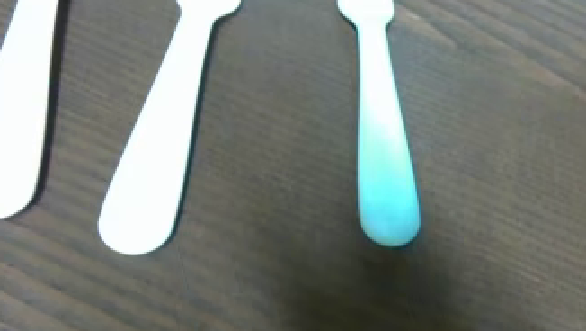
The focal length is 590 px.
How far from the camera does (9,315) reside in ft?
0.612

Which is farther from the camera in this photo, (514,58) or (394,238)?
(514,58)

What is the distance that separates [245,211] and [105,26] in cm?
10.0

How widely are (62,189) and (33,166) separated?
0.012m

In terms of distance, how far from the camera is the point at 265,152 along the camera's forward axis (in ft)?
0.742

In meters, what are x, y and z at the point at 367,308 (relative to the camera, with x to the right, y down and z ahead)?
(0.025, 0.048, 0.193)

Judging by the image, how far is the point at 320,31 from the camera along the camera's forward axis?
0.870 ft

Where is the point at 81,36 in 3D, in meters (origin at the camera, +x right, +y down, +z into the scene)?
(-0.079, -0.049, 0.250)

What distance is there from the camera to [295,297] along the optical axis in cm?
19.4

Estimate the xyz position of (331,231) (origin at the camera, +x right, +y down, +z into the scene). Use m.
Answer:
(0.014, 0.024, 0.209)

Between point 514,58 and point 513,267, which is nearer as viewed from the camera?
point 513,267

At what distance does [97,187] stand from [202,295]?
5.3cm

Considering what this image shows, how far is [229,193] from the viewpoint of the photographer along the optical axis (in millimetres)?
215

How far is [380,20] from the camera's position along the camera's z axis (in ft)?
0.881

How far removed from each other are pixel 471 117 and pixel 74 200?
6.10 inches

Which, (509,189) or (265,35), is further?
(265,35)

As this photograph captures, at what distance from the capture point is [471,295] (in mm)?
198

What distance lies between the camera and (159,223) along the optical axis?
204 millimetres

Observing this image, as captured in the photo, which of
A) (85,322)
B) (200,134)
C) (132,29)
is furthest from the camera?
(132,29)

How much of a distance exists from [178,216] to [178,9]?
3.91 inches

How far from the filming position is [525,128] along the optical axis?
24.4 centimetres

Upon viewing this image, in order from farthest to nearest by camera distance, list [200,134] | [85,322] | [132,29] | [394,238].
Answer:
[132,29] > [200,134] > [394,238] > [85,322]

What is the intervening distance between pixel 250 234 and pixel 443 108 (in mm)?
100
